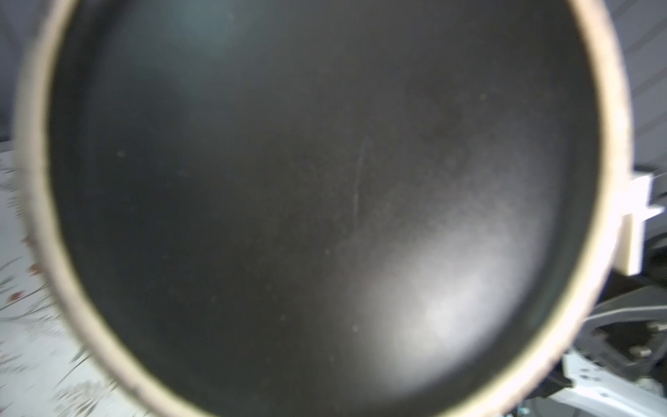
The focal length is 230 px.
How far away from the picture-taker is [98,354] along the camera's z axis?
6.2 cm

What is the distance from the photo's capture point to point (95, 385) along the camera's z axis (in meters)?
0.266

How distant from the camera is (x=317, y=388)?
0.199 ft

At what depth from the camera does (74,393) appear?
25.7 cm

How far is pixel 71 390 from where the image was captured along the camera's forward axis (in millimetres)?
257
